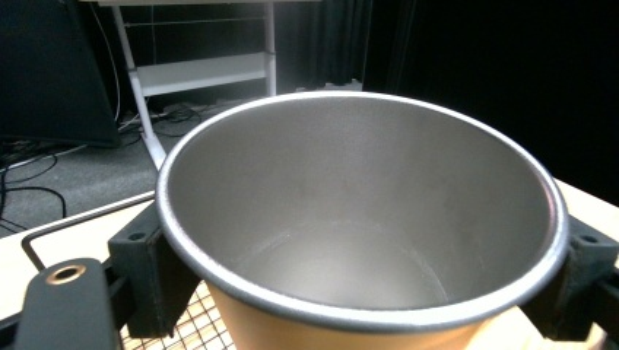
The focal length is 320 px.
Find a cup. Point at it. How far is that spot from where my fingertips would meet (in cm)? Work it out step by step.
Where the fingertips would meet: at (336, 196), depth ≈ 11.4 cm
Cup: at (358, 219), depth ≈ 13.9 cm
Forward = object depth - fingertip depth = 13.9 - 11.4 = 2.5 cm
Right of the fingertips ≈ 1.2 cm
Down from the fingertips ≈ 1.2 cm
Total distance = √(forward² + right² + down²) = √(2.5² + 1.2² + 1.2²) = 3.0 cm
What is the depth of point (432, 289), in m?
0.11
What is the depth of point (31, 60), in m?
1.27
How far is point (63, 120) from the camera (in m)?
1.41
